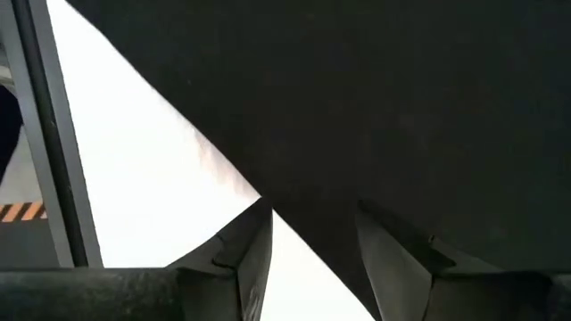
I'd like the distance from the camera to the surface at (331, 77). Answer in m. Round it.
approximately 0.12 m
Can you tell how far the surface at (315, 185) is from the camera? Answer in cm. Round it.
approximately 13 cm
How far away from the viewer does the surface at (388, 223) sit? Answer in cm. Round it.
approximately 8 cm
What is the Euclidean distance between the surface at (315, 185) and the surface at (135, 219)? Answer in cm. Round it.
approximately 8 cm
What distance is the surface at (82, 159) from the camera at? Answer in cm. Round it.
approximately 13 cm
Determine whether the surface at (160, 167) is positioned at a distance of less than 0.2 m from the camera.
yep
